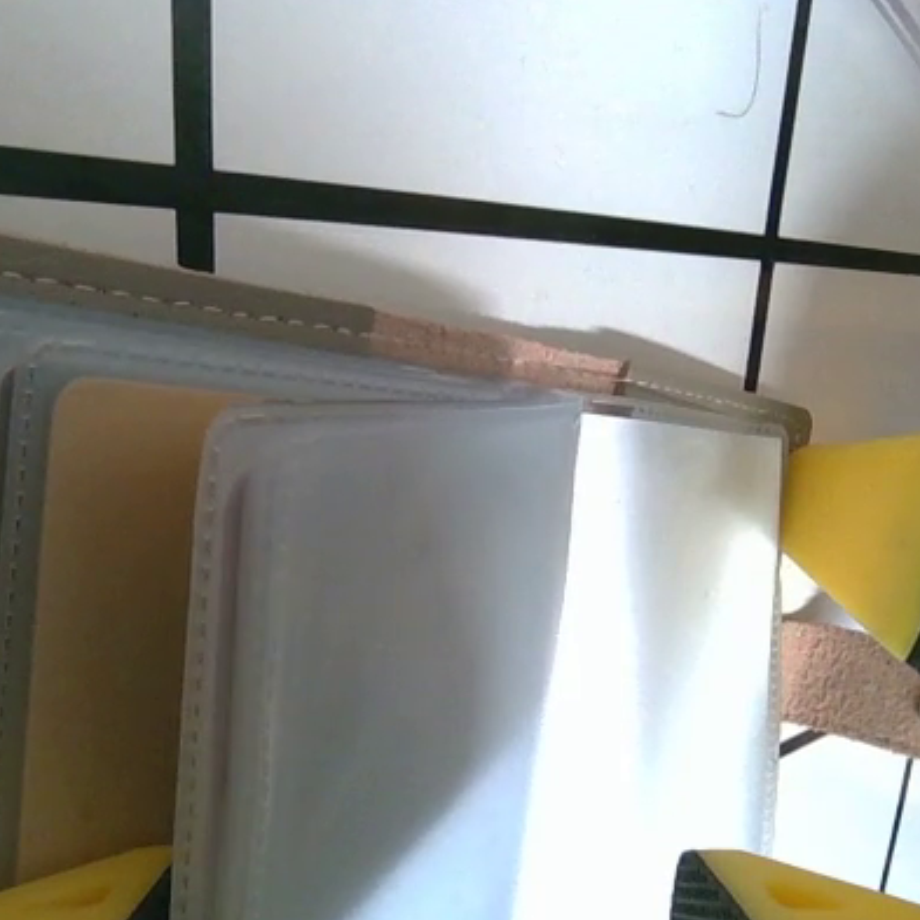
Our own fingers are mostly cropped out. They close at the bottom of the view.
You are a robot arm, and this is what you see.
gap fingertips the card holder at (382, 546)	38 mm.
